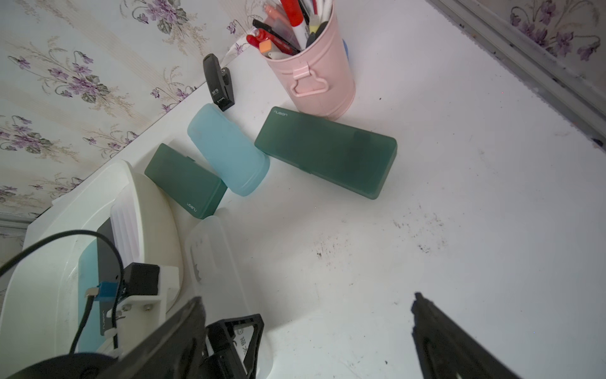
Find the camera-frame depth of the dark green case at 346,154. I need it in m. 0.260
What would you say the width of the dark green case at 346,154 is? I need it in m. 0.070
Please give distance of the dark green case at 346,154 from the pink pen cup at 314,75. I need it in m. 0.091
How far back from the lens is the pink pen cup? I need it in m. 0.238
